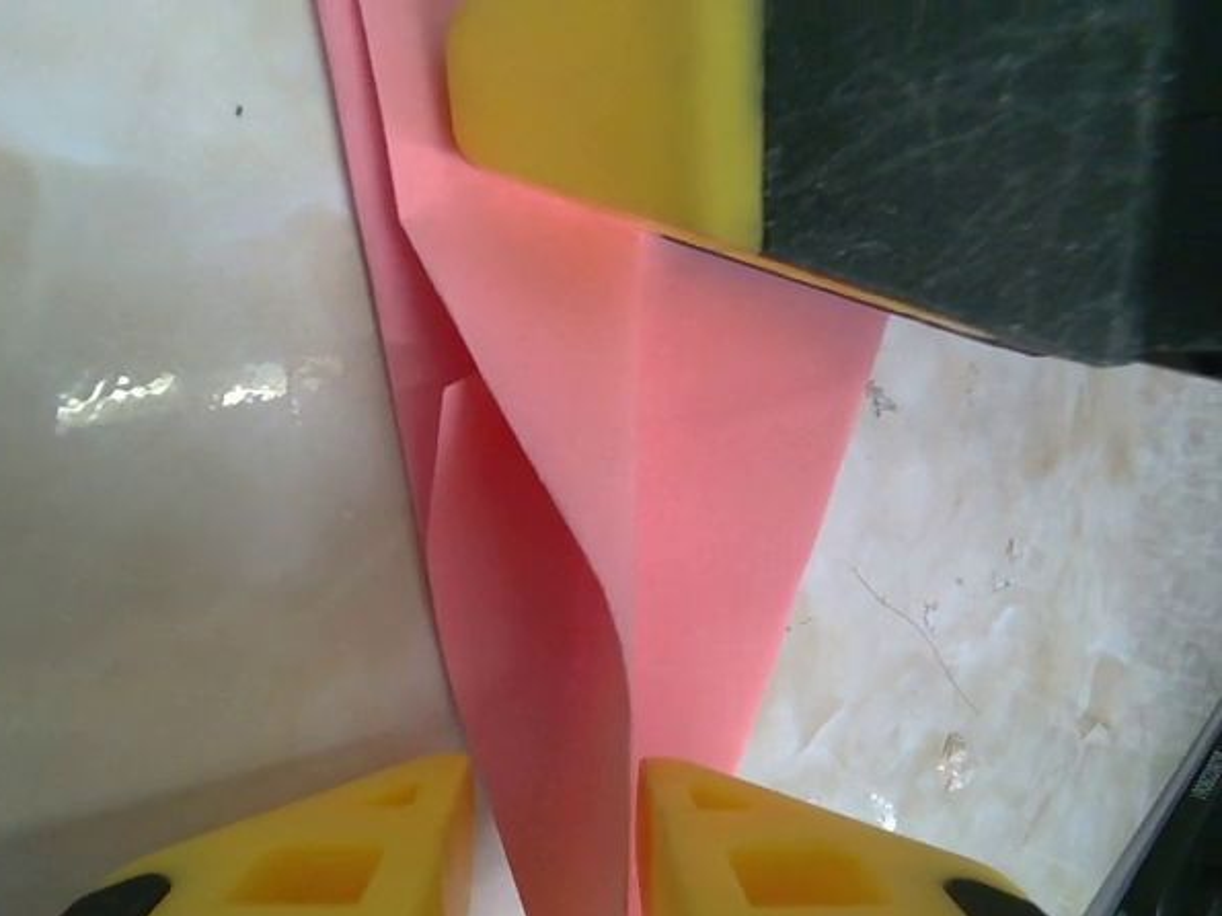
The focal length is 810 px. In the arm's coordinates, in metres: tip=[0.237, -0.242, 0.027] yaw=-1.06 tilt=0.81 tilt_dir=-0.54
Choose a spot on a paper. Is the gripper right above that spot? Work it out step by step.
Paper: pixel (627, 405)
Where the gripper would land: (511, 771)
Gap right in the image: about 0.020 m
Gap up in the image: about 0.045 m
Image right, in the arm's axes = (cos(yaw), sin(yaw)) = (cos(-1.06), sin(-1.06)) = (0.489, -0.872)
Image up, in the arm's axes = (-sin(yaw), cos(yaw)) = (0.872, 0.489)
Move = gap right * image right + gap up * image up = 0.020 * (0.489, -0.872) + 0.045 * (0.872, 0.489) = (0.049, 0.005) m
New position = tip + move = (0.237, -0.242) + (0.049, 0.005) = (0.286, -0.237) m
Distance to move = sqrt(0.049^2 + 0.005^2) = 0.049 m
Lined up (within 0.02 m)? 0.049 >= 0.02, so no
